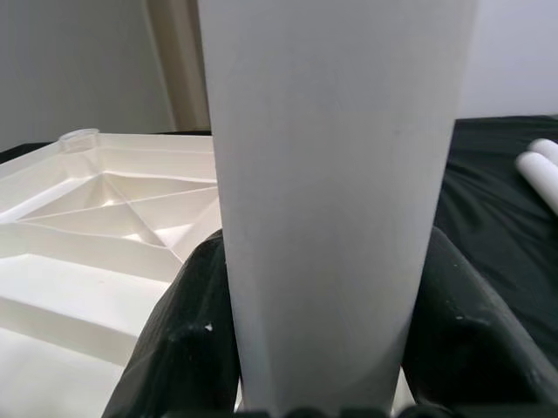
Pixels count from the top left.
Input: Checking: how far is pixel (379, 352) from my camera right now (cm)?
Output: 6.0 cm.
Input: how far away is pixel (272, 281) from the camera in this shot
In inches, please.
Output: 2.2 in.
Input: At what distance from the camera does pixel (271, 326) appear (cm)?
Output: 5.9 cm.
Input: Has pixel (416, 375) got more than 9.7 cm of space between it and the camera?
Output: No.
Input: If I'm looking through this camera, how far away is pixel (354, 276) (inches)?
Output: 2.1 in.
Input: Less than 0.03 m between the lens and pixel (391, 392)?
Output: No.
